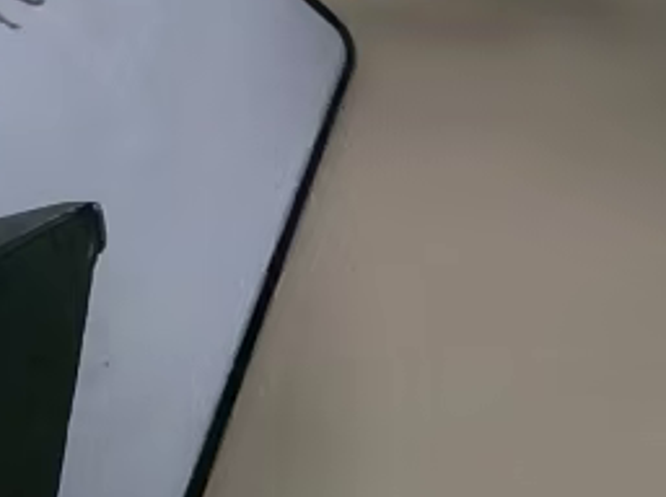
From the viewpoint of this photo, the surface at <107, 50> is 0.250 metres away.
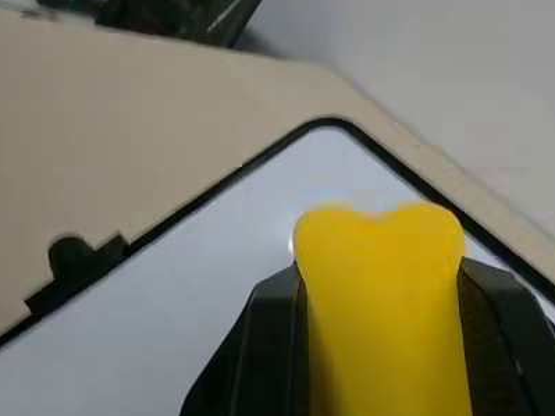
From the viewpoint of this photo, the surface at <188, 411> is 0.066 metres away.
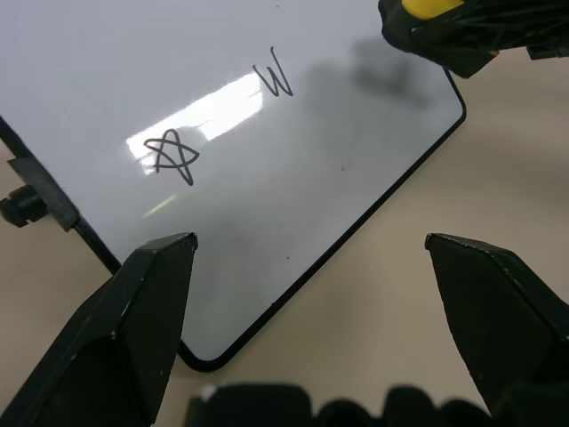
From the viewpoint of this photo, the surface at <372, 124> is 0.229 metres away.
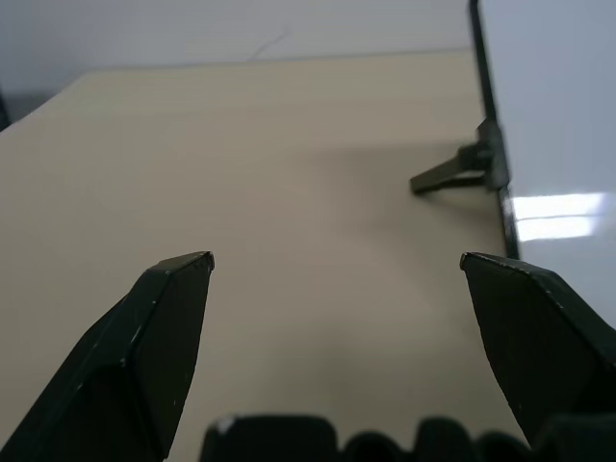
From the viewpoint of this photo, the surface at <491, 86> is 0.179 metres away.
